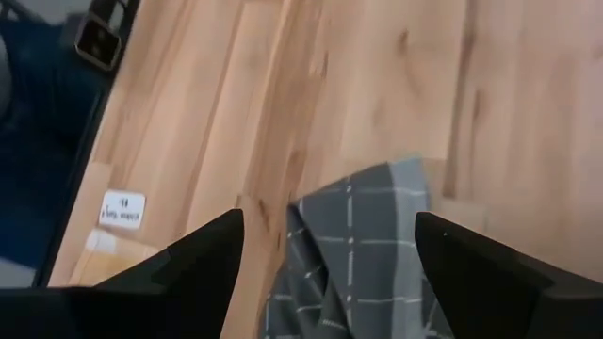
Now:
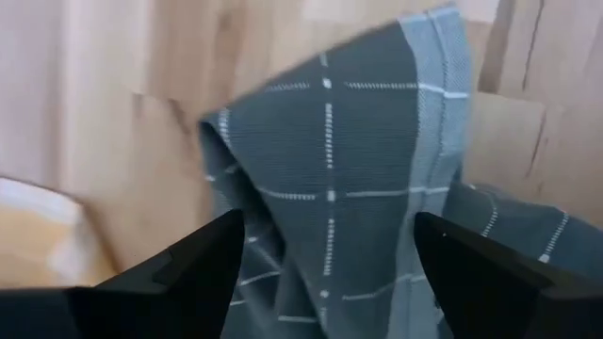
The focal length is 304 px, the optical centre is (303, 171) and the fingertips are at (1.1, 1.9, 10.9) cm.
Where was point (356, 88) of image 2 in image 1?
[364, 190]
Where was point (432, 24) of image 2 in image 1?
[405, 163]
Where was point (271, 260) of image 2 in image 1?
[319, 291]
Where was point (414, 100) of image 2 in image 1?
[394, 195]
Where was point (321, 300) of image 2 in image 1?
[348, 304]
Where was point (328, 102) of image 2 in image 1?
[350, 196]
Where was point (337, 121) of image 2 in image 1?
[354, 204]
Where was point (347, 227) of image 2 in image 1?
[361, 260]
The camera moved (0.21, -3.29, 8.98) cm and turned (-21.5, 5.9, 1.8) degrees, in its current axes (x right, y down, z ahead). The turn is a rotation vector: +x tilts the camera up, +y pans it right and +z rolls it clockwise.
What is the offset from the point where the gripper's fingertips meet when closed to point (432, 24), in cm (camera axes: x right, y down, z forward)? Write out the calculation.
Same point in image 1: (405, 163)
Lens distortion: small
With the camera's turn undone = (405, 163) rotated by (21.5, -5.9, -1.8) degrees = (376, 41)
Disparity in x = 376 - 432 = -56 px
Pixels from centre = 376 - 303 = 73 px
Depth = (focal length · move right - pixels from centre · move ahead) / disparity = (304 · 0.21 - 73 · 8.98) / (-56) = (63.84 - 655.54) / (-56) = -591.7 / (-56) = 10.6 cm
Right of the camera = (x - centre x) · depth / focal length = (432 - 303) · 10.6 / 304 = 4.5 cm
Down from the camera = (y - centre y) · depth / focal length = (24 - 171) · 10.6 / 304 = -5.1 cm
Offset = (right, down, depth) - fingertips = (4.5, -5.1, 10.6) - (1.1, 1.9, 10.9) = (3.4, -7.0, -0.3) cm
Would closing now pinch that exact spot? no
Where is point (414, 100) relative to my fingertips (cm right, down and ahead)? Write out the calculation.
Same point in image 1: (394, 195)
Lens distortion: small
With the camera's turn undone = (394, 195) rotated by (21.5, -5.9, -1.8) degrees = (363, 76)
Disparity in x = 363 - 414 = -51 px
Pixels from centre = 363 - 303 = 60 px
Depth = (focal length · move right - pixels from centre · move ahead) / disparity = (304 · 0.21 - 60 · 8.98) / (-51) = (63.84 - 538.8) / (-51) = -474.96 / (-51) = 9.3 cm
Right of the camera = (x - centre x) · depth / focal length = (414 - 303) · 9.3 / 304 = 3.4 cm
Down from the camera = (y - centre y) · depth / focal length = (100 - 171) · 9.3 / 304 = -2.2 cm
Offset = (right, down, depth) - fingertips = (3.4, -2.2, 9.3) - (1.1, 1.9, 10.9) = (2.3, -4.1, -1.6) cm
Would closing now pinch that exact spot? no
